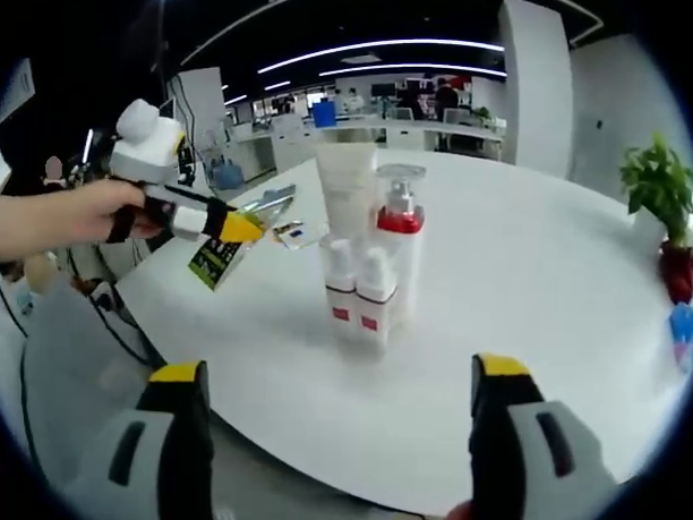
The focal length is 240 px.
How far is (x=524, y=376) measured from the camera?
67mm

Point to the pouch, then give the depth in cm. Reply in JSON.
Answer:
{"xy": [216, 260], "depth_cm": 22.7}

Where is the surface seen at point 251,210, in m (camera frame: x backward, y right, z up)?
(-0.233, -0.099, 0.052)

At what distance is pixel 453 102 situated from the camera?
3001mm

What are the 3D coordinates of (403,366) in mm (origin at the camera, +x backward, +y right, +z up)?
(-213, 57, -105)

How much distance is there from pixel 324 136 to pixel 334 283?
275.7 centimetres

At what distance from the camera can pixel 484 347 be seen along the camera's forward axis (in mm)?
213

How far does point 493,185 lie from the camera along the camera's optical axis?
60.1 cm

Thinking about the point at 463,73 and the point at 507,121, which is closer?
the point at 507,121

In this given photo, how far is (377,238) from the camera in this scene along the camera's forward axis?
7.94 inches

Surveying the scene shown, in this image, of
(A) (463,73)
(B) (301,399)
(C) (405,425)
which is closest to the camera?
(C) (405,425)

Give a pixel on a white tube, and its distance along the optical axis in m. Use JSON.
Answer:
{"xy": [349, 195], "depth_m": 0.202}

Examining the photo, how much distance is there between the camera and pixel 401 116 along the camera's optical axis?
10.954 feet

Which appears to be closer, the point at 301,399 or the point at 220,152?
the point at 301,399

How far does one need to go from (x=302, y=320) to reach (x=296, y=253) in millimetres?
147

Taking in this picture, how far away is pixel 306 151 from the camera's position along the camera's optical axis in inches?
102.87

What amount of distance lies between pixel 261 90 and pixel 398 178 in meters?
6.02

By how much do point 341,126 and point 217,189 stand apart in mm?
2105

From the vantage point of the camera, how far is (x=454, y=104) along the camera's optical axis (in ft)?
9.89

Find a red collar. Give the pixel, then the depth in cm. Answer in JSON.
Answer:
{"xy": [401, 222], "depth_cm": 18.7}
